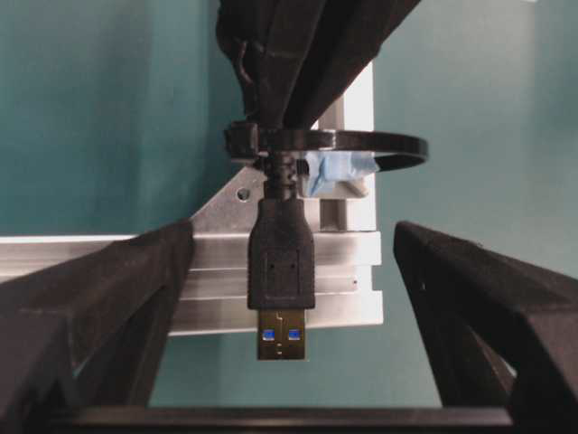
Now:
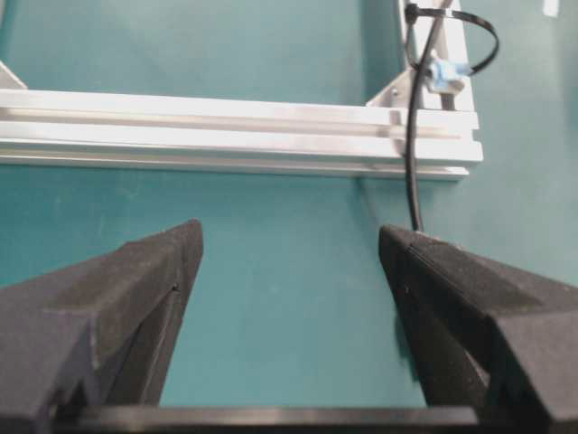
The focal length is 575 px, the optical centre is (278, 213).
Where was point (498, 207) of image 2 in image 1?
[406, 353]
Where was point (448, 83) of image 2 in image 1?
[336, 184]
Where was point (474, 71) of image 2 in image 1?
[383, 169]
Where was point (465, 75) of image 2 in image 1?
[368, 173]
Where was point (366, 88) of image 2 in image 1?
[205, 151]
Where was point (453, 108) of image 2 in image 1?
[344, 225]
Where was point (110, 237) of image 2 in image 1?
out of view
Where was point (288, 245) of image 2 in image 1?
out of view
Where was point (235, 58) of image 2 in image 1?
out of view
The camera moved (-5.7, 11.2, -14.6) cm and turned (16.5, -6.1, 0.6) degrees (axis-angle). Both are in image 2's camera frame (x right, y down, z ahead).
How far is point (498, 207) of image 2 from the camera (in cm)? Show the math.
In image 1: (406, 353)
Lens distortion: small
With the camera's turn undone = (406, 353) rotated by (-16.5, 6.1, -0.6) degrees = (496, 554)
Disparity in y = 554 − 207 = 347 px
Pixels from centre = 554 − 213 = 341 px
Depth = (focal length × move down − pixels from centre × move ahead) ÷ disparity = (575 × 11.2 − 341 × (-14.6)) ÷ 347 = (6440 − (-4978.6)) ÷ 347 = 11418.6 ÷ 347 = 32.9 cm
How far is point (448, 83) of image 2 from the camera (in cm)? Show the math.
In image 1: (336, 184)
Lens distortion: small
With the camera's turn undone = (336, 184) rotated by (-16.5, 6.1, -0.6) degrees = (402, 352)
Disparity in y = 352 − 83 = 269 px
Pixels from centre = 352 − 213 = 139 px
Depth = (focal length × move down − pixels from centre × move ahead) ÷ disparity = (575 × 11.2 − 139 × (-14.6)) ÷ 269 = (6440 − (-2029.4)) ÷ 269 = 8469.4 ÷ 269 = 31.5 cm
